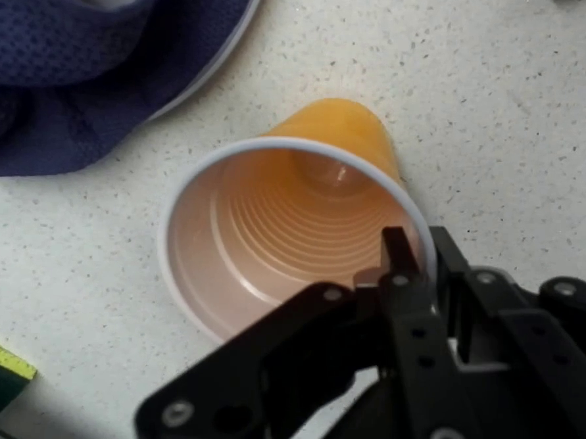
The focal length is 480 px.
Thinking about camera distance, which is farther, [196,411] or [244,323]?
[244,323]

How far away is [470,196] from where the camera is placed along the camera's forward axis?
10.35 inches

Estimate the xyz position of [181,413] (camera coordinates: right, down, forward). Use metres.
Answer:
(-0.019, 0.034, 0.087)

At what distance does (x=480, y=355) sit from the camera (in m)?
0.114

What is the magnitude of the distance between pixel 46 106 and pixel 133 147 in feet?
0.159

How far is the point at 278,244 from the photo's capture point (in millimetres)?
214

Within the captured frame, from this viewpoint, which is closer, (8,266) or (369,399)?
(369,399)

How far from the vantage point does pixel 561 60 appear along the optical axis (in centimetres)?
22.4

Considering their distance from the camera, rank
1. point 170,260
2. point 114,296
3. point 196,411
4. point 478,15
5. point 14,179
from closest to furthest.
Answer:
point 196,411
point 170,260
point 478,15
point 14,179
point 114,296

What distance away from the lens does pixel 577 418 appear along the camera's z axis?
0.235 feet

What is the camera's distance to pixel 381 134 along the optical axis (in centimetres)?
23.3

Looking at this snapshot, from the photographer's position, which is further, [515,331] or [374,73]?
[374,73]

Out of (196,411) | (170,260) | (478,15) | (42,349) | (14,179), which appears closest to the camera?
(196,411)

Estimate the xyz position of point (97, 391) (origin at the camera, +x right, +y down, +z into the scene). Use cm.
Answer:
(-15.1, 13.3, 38.8)

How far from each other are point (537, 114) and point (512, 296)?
0.509ft

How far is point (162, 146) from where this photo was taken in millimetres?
279

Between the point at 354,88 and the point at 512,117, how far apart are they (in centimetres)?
8.2

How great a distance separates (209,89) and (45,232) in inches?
5.94

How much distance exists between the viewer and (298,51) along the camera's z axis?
0.796ft

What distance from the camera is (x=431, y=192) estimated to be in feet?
0.872

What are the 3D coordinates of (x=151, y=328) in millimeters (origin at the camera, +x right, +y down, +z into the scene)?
(-98, 77, 347)

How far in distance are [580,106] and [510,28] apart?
2.13 inches

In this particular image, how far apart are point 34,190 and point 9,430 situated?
24.2 cm
